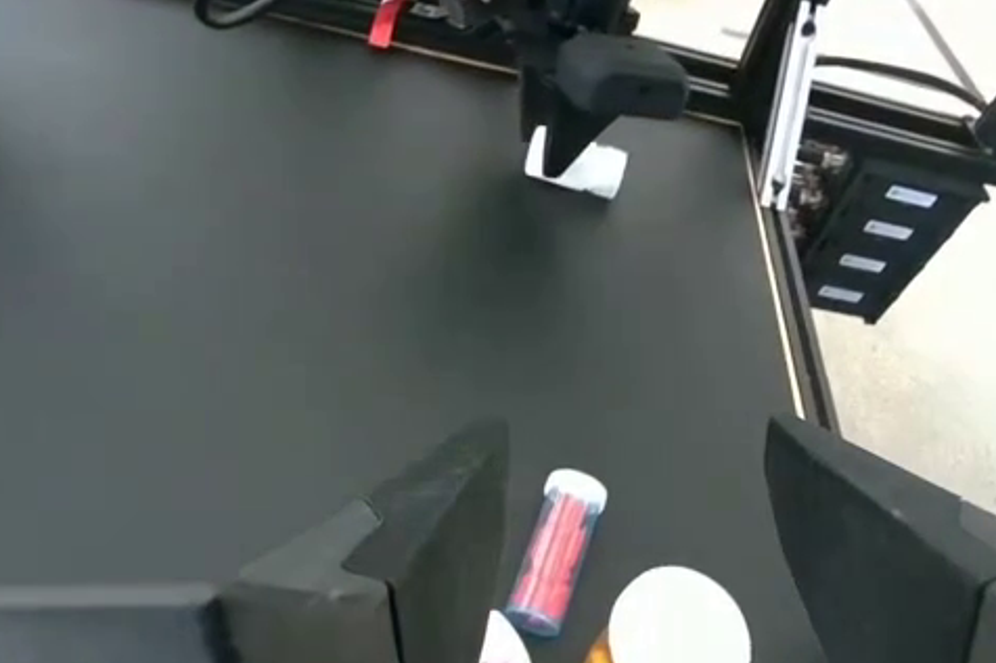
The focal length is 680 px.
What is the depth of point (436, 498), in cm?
7.5
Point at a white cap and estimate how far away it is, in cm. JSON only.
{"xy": [678, 641], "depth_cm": 21.2}
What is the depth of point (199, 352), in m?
0.311
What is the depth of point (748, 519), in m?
0.322
